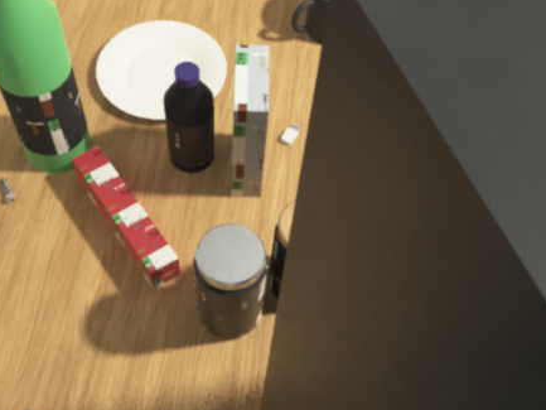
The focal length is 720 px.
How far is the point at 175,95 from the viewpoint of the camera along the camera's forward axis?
2.801 ft

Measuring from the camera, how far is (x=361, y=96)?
27.0 cm

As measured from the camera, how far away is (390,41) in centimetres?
24.1

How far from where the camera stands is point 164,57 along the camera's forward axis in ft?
3.481

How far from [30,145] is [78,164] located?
0.213 feet

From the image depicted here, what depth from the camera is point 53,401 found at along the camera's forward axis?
789 mm

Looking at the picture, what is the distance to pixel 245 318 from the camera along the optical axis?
2.609 ft

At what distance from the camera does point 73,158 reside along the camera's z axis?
2.979 ft

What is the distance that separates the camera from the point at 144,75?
104.1cm

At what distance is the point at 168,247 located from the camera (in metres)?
0.849

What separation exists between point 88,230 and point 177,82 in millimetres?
223

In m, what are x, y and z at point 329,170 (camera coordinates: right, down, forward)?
(0.026, -0.015, 0.326)

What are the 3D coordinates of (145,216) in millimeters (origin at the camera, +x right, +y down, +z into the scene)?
(-155, 14, 870)

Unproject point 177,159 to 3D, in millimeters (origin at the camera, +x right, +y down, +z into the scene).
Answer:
(-126, -60, 943)
